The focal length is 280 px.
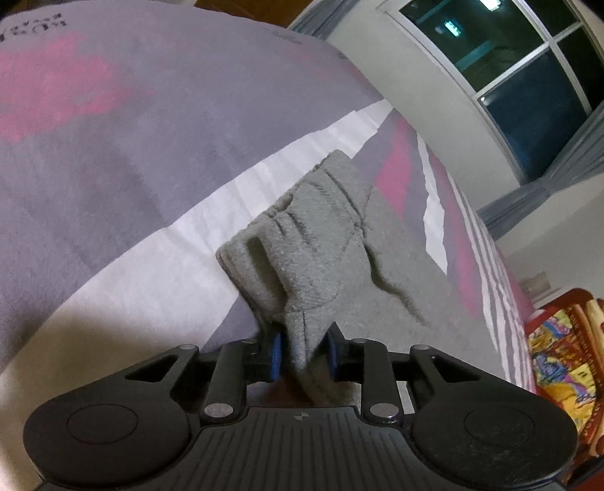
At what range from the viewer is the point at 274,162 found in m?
0.192

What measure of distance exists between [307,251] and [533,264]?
2.201m

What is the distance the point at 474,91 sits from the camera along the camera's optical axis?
1284 millimetres

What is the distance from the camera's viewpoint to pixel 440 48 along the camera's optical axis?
47.13 inches

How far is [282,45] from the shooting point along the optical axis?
0.393 meters

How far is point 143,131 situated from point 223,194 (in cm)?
6.2

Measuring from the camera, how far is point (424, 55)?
123.0 cm

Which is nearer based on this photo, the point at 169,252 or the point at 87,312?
the point at 87,312

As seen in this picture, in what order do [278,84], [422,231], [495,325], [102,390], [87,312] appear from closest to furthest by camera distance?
[102,390] < [87,312] < [278,84] < [422,231] < [495,325]

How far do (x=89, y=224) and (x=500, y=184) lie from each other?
2.154 m

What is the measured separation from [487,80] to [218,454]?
2065 millimetres

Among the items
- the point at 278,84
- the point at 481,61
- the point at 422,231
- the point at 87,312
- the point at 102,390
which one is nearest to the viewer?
the point at 102,390

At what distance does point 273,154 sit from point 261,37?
0.331 m

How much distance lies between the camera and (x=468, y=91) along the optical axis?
4.241 feet

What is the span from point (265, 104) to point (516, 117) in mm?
1982

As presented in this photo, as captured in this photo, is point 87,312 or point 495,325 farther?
point 495,325

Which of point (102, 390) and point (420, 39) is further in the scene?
point (420, 39)

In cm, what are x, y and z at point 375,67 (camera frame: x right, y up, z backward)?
(44.1, 119.6, -135.9)

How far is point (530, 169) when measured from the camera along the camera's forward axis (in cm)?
142.7

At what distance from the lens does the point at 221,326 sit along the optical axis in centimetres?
11.4

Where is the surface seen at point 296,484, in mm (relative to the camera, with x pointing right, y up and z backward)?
(-1, -40, -39)

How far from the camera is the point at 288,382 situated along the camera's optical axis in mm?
123

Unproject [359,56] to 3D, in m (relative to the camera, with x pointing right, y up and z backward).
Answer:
(0.343, 1.259, -1.340)
